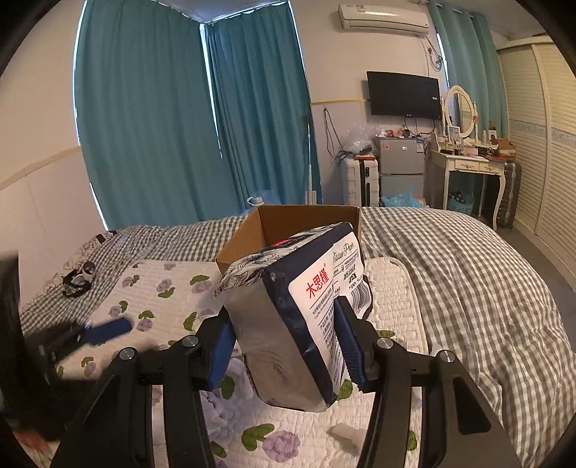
How far does the spot at pixel column 459, row 124 lie from the point of view of this shot? Answer in a sentence.
The z-distance from the camera to the spot at pixel column 459, row 124 is 145.5 cm.
Estimate how far from the lens the spot at pixel column 294, row 397 is. Answer in a sentence.
The camera sees the spot at pixel column 294, row 397 at a depth of 9.5 cm.
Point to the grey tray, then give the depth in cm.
I don't see the grey tray anywhere in the frame.
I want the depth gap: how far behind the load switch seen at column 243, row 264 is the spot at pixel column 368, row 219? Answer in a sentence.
I don't see any load switch in this image.
Find a grey checked bedcover and give the pixel.
column 468, row 288
